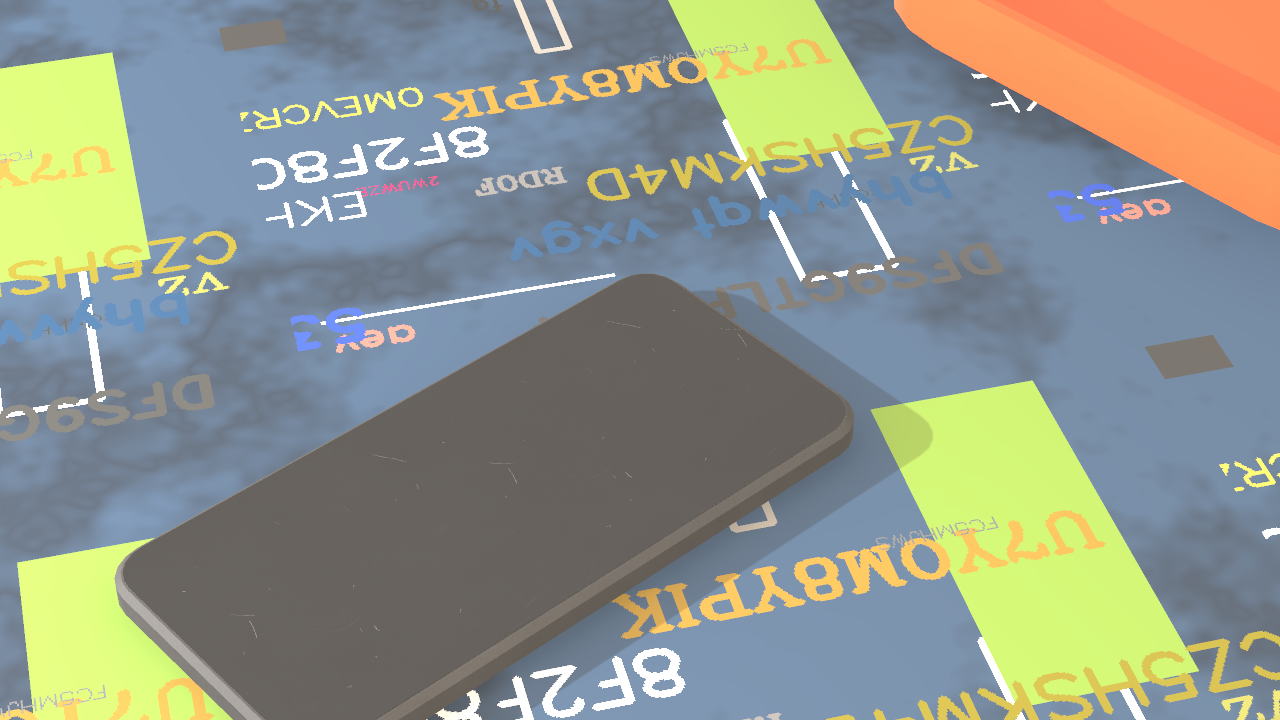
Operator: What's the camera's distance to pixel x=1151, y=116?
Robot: ~671 millimetres
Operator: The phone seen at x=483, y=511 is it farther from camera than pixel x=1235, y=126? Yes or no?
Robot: no
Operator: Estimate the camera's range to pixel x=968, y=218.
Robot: ~662 millimetres
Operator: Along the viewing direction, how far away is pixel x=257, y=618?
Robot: ~544 millimetres
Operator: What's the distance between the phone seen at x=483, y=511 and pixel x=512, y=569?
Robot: ~19 millimetres
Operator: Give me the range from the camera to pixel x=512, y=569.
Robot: ~555 millimetres
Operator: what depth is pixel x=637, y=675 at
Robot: ~543 millimetres
